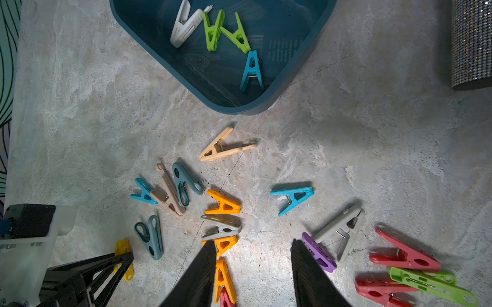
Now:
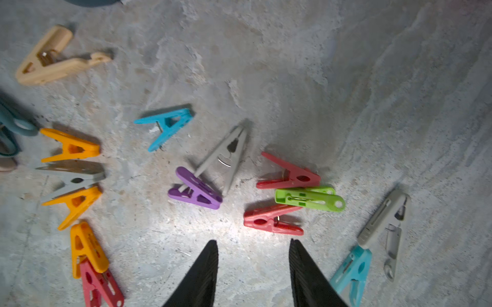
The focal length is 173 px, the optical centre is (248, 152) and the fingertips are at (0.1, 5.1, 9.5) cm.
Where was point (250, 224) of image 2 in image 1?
[365, 294]
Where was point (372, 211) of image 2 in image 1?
out of view
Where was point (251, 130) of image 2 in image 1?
[365, 208]
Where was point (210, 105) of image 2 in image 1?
[328, 184]
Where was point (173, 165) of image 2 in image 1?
[293, 227]
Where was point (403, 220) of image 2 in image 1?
out of view
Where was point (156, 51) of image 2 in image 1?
[288, 141]
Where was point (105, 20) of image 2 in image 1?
[254, 120]
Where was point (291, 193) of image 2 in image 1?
[410, 275]
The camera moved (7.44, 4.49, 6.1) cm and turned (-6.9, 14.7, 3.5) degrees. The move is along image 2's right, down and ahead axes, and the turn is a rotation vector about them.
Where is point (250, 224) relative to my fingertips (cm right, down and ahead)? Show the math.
In image 1: (365, 294)
Lens distortion: small
With the camera's turn undone = (365, 294) rotated by (6.9, -14.7, -3.5) degrees = (309, 243)
Disparity in x = 309 − 250 = 59 px
Pixels from centre = 309 − 248 = 61 px
Depth = (focal length × move right − pixels from centre × move ahead) ÷ disparity = (173 × 7.44 − 61 × 6.1) ÷ 59 = (1287.12 − 372.1) ÷ 59 = 915.02 ÷ 59 = 15.5 cm
Right of the camera ≈ 0.3 cm
Down from the camera ≈ 6.1 cm
From the fingertips = (right, down, depth) − fingertips = (0.3, 6.1, 15.5) − (0.1, 5.1, 9.5) = (0.2, 1.0, 6.0) cm
Is that point where the fingertips would close? no
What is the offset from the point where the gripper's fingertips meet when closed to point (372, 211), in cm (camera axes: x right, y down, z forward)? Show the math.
In image 1: out of view, so can't triangulate
Depth ≈ 16.7 cm
Right of the camera ≈ 12.0 cm
Down from the camera ≈ 5.4 cm
From the fingertips = (right, down, depth) − fingertips = (12.0, 5.4, 16.7) − (0.1, 5.1, 9.5) = (11.9, 0.3, 7.2) cm
Is that point where the fingertips would close? no
